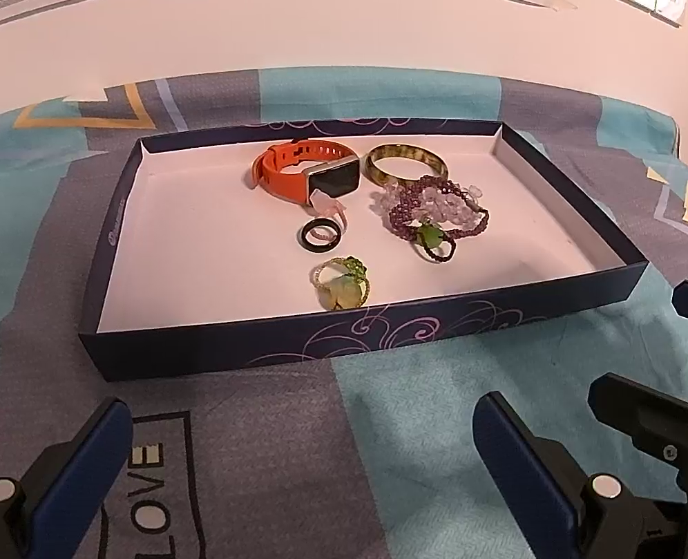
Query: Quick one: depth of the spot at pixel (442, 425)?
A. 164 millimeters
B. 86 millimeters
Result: A
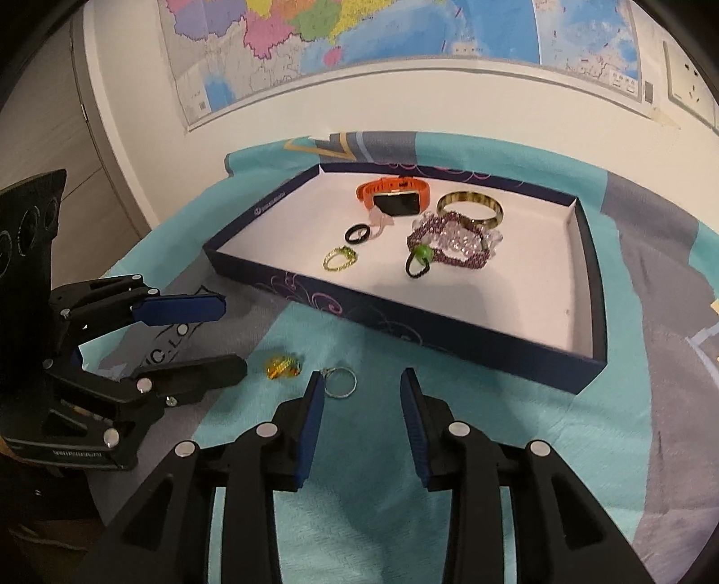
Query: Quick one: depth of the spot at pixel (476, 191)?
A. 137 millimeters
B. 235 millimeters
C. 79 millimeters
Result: B
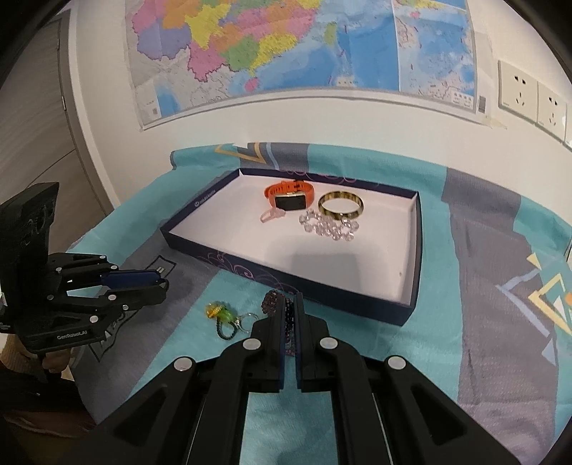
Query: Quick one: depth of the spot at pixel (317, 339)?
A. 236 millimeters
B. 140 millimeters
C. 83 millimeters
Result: C
